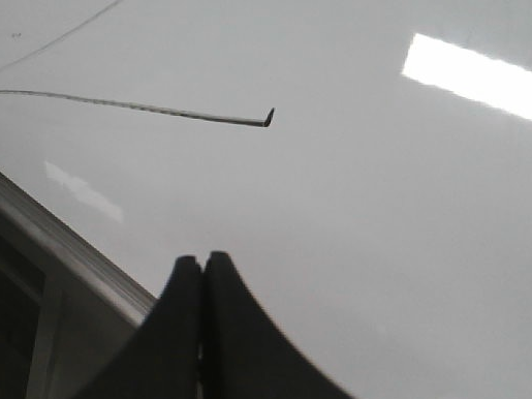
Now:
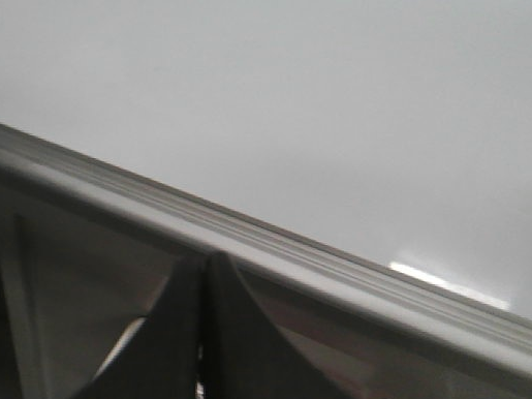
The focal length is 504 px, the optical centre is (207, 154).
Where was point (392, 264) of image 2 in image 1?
out of view
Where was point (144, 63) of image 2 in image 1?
[200, 222]
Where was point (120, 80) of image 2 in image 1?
[179, 229]
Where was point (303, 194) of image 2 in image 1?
hidden
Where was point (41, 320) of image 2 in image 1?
[56, 377]
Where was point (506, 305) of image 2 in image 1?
out of view
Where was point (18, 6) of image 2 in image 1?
[114, 146]
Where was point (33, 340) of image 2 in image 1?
[44, 391]
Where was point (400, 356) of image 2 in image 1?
out of view
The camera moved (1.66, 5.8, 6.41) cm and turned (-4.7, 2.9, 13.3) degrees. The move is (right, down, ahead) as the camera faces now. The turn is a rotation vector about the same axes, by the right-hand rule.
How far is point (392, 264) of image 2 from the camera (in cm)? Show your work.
Same point in image 1: out of view, so can't triangulate
Depth: about 18.9 cm
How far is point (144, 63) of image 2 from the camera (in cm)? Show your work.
Same point in image 1: (200, 222)
Lens distortion: small
Without the rotation = (200, 222) rotated by (4.7, -2.9, -13.3) degrees = (186, 183)
Shift in y = 183 - 63 = 120 px
Pixels from centre = 183 - 154 = 29 px
Depth = (focal length * move down - pixels from centre * move ahead) / shift = (504 * 5.8 - 29 * 6.41) / 120 = (2923.2 - 185.89) / 120 = 2737.31 / 120 = 22.8 cm
